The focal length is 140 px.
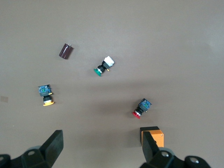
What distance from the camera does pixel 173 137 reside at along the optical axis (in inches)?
22.64

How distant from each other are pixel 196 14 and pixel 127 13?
259mm

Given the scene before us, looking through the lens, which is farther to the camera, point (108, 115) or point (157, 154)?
point (108, 115)

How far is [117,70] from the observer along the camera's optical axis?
0.527 metres

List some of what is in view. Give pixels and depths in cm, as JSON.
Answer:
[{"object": "orange box", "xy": [157, 138], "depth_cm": 51.3}]

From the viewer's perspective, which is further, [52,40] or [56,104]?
[56,104]

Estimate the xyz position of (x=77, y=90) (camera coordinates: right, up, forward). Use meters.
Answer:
(-0.141, -0.022, 0.537)

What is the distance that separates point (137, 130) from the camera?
56.8 centimetres

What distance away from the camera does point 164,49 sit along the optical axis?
51.7 cm

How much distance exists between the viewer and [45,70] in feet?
1.716

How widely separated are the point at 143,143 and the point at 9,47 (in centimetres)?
59.6

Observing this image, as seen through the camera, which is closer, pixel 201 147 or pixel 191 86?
pixel 191 86

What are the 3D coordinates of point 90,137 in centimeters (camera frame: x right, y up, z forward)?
(-9.4, -22.3, 56.9)

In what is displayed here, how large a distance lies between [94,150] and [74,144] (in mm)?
87

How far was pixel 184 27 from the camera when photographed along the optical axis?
50.6cm

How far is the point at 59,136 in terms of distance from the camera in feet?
0.454

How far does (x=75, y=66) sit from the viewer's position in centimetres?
52.2

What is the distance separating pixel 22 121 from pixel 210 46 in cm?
80.9
